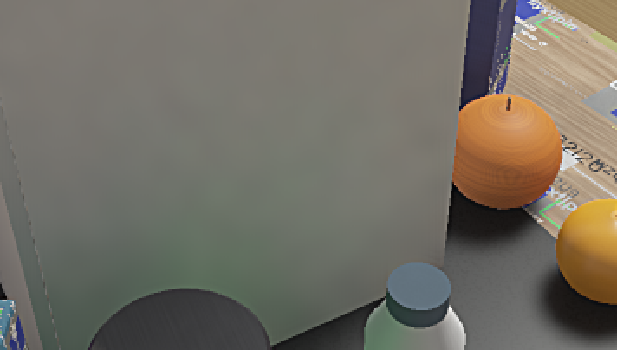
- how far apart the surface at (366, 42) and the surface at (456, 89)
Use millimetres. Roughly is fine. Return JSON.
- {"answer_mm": 83}
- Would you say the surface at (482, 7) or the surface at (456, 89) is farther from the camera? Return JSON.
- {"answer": "surface at (482, 7)"}
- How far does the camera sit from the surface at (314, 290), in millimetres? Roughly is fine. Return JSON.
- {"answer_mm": 629}
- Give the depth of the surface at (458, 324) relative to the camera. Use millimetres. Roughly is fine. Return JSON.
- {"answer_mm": 538}
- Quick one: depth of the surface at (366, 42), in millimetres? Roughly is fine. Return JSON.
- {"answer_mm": 528}
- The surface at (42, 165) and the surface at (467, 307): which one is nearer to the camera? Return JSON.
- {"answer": "surface at (42, 165)"}
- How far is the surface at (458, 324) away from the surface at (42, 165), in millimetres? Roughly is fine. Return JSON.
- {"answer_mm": 216}
